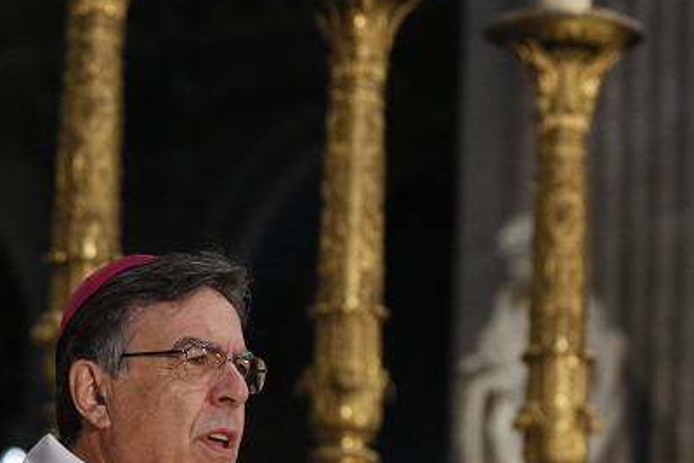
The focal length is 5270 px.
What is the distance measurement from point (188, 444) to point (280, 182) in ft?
103

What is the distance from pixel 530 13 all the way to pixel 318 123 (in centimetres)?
2872

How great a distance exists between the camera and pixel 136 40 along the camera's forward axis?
3874 cm

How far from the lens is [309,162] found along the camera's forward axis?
38496mm

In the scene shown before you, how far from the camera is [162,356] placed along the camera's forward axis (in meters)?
7.22

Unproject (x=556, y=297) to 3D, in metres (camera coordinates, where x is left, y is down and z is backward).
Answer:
(-0.40, 0.12, -9.97)

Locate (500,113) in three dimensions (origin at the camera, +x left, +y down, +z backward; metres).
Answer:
(-0.58, -0.45, -20.08)

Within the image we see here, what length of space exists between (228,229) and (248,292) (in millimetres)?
31102

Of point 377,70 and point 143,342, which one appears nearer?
point 143,342

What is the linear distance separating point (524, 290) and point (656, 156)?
3674 millimetres

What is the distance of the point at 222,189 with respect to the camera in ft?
128

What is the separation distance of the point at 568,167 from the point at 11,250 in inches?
1145

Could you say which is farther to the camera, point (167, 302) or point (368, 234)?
point (368, 234)

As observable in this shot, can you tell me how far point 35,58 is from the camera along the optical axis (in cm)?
3791

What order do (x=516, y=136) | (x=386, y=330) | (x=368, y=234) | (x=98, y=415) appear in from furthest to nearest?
1. (x=386, y=330)
2. (x=516, y=136)
3. (x=368, y=234)
4. (x=98, y=415)

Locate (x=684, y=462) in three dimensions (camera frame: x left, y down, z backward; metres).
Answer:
(-1.21, 0.83, -18.86)

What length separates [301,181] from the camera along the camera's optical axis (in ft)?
127

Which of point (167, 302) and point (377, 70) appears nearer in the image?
point (167, 302)

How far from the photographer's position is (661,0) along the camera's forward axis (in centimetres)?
1956

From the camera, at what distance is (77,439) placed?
727cm

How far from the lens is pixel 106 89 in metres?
9.45

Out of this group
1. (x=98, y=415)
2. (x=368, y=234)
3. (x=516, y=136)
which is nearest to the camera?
(x=98, y=415)

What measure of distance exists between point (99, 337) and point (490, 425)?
27.9 feet
